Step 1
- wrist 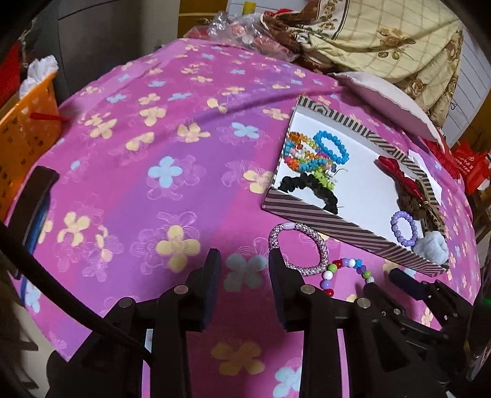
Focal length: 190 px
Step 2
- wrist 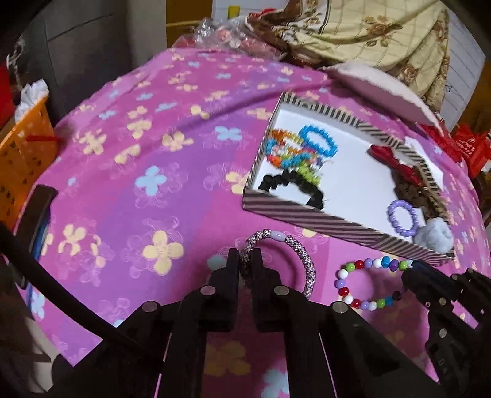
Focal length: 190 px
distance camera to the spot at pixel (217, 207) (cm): 19
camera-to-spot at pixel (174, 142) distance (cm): 24
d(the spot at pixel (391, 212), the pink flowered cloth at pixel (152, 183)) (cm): 31
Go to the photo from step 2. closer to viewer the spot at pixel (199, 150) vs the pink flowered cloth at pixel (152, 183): pink flowered cloth at pixel (152, 183)
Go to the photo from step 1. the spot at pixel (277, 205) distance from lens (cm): 18
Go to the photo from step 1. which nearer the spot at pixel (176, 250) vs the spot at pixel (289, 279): spot at pixel (289, 279)
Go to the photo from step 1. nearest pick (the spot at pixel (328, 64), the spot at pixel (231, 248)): spot at pixel (231, 248)
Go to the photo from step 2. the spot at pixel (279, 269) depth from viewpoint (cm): 16
